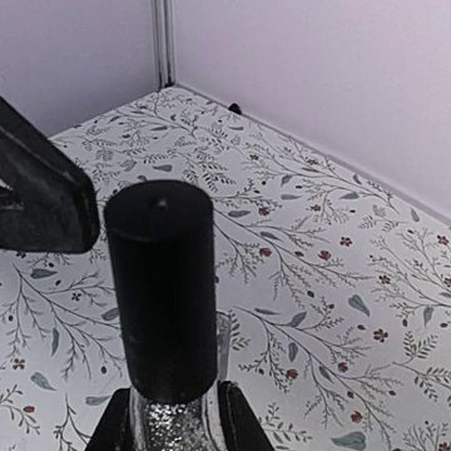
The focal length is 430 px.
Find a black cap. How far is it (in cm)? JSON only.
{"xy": [158, 221], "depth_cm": 5.2}
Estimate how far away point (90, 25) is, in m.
0.756
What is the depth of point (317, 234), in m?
0.522
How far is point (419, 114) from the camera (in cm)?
52.1
